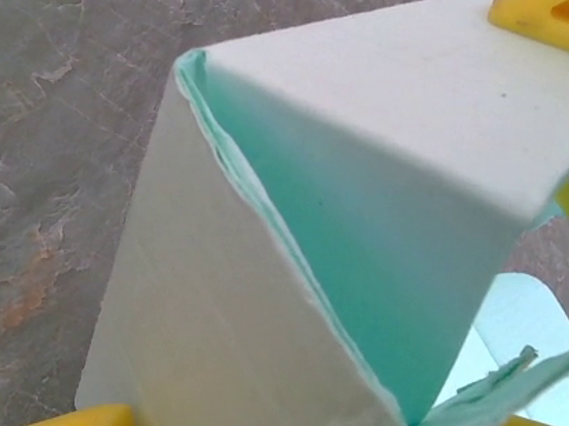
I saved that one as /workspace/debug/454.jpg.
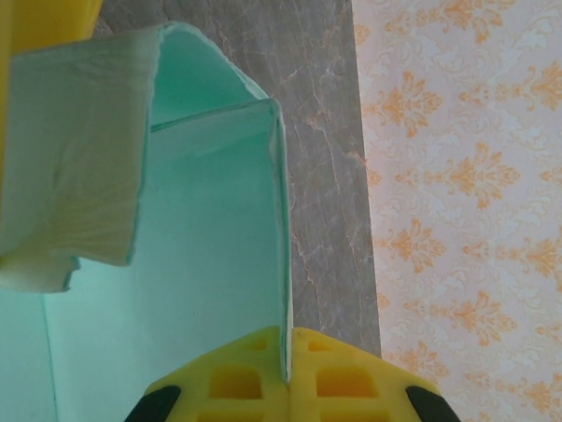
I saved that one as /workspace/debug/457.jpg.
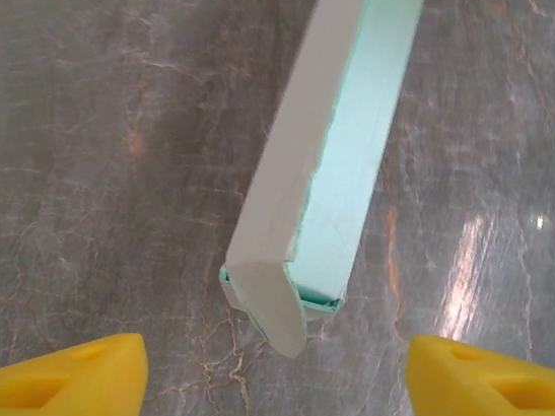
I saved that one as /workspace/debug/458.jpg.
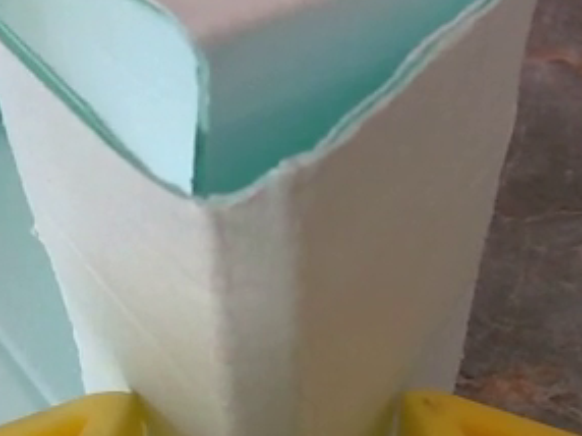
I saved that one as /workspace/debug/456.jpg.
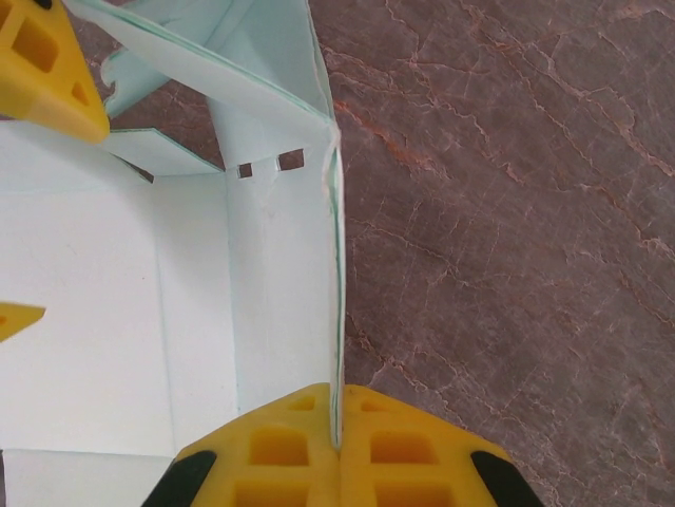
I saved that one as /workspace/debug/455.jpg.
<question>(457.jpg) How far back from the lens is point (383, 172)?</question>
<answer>372 mm</answer>
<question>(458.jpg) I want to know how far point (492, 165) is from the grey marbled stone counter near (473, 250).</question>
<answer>60 mm</answer>
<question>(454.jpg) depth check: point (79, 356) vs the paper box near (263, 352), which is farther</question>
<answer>point (79, 356)</answer>
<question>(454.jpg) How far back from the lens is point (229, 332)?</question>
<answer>63 mm</answer>
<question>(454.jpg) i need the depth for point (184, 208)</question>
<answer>64 mm</answer>
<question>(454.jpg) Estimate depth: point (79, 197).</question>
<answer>147 mm</answer>
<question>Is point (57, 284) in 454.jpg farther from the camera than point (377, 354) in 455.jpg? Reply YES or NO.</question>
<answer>NO</answer>
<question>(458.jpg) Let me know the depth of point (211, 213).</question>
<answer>244 mm</answer>
